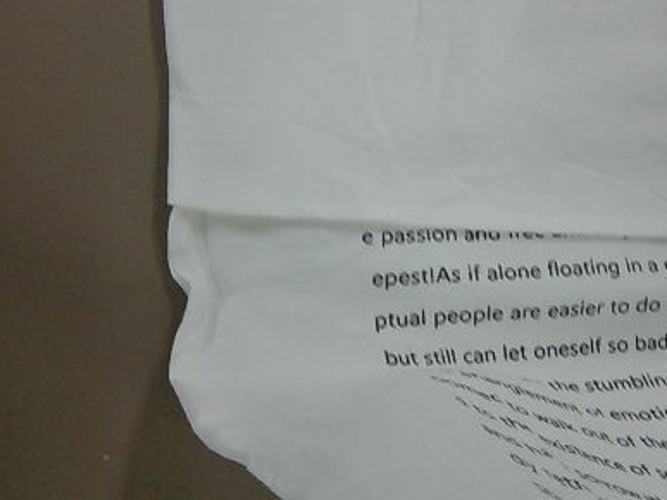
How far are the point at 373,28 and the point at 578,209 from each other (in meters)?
0.14

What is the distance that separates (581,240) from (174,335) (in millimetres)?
204

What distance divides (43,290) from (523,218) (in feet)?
0.76

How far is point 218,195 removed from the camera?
1.274 feet

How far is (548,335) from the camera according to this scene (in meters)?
0.38

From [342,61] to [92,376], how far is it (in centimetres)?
19.4

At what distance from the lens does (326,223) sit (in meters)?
0.39

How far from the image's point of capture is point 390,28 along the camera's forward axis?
0.40 m

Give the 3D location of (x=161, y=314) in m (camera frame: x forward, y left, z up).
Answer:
(0.391, 0.082, -0.031)

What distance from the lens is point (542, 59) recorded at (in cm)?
40.5

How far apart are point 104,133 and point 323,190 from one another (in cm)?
10.9

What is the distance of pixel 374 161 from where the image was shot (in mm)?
392

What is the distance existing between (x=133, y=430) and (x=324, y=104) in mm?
181

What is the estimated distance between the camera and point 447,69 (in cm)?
40.2

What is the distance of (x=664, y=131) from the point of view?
40.8cm

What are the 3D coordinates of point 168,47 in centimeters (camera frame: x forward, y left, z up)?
(40.0, 8.1, 10.0)

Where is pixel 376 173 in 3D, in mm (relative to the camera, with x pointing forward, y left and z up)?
(390, -21, 37)

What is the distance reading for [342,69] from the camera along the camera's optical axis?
1.305 feet
